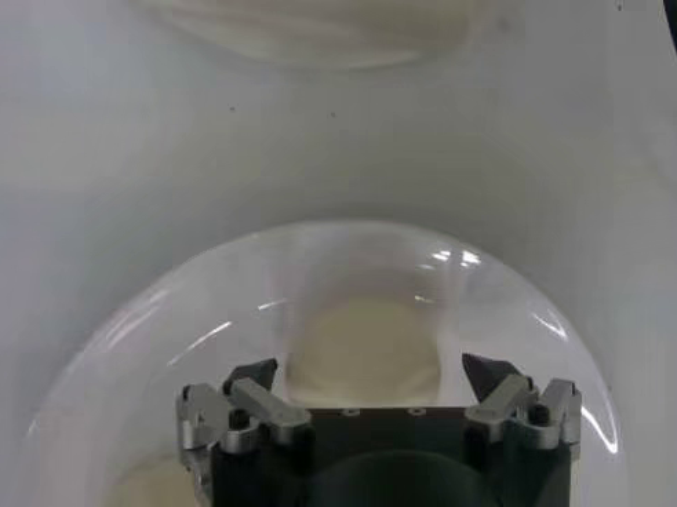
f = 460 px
### how far between the plate located at (157, 358) and the bun located at (367, 345)
Use centimetres. Number only.
10.3

### Judging from the image, how far is the surface at (199, 186) from the surface at (146, 137), in centimetres? Number only.
3.5

### Camera-to-surface at (199, 186) range, in centimetres? Number only.
23.5

